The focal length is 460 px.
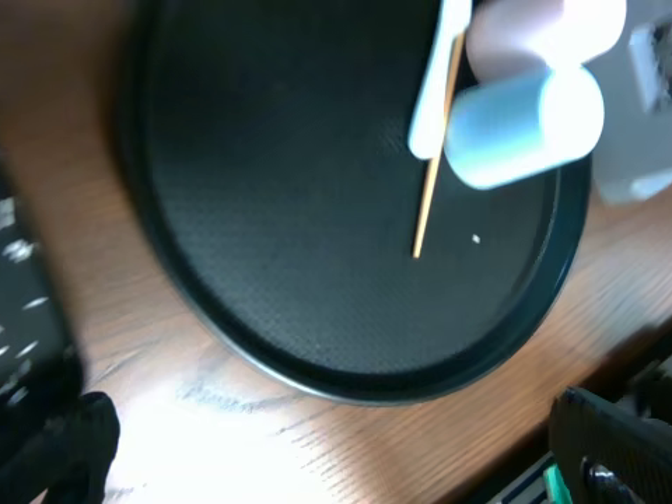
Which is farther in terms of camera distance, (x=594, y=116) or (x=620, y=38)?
(x=620, y=38)

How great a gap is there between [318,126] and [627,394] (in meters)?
0.366

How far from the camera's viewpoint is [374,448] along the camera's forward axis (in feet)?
1.035

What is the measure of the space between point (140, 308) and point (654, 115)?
0.394m

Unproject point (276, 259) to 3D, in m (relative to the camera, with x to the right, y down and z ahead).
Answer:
(-0.037, 0.005, 0.281)

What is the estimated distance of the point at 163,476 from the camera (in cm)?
25.5

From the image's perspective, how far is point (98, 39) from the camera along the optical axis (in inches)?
9.47

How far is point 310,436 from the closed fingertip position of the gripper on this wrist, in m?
0.217

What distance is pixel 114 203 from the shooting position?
0.244 m

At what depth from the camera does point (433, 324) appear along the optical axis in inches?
13.14

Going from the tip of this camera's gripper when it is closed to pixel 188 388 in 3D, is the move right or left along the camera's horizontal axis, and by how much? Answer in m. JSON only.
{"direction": "left", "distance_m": 0.084}

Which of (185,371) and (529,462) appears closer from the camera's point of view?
(185,371)

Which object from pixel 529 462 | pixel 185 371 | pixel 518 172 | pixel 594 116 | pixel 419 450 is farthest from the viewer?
pixel 529 462

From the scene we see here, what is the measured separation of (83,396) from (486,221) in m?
0.294

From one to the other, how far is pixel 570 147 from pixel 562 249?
0.126 metres

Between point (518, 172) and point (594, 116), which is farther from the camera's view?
point (518, 172)

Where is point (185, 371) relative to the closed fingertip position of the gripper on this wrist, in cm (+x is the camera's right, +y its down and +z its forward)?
(-8.5, 3.5, 16.5)

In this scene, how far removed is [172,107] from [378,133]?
135 mm

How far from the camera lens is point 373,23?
0.311 meters

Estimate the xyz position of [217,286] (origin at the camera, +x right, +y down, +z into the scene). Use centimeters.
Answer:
(-6.9, 2.0, 26.5)

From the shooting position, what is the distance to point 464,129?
0.319m

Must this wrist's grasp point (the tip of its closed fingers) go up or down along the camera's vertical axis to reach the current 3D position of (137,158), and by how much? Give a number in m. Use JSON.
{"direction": "up", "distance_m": 0.084}

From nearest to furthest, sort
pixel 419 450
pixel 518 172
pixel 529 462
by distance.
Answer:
pixel 518 172, pixel 419 450, pixel 529 462

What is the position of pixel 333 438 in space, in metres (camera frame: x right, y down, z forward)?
(-0.002, 0.124, 0.302)

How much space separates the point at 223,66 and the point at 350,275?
0.494 feet

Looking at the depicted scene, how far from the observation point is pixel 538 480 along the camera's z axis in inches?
14.40

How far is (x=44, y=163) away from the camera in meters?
0.230
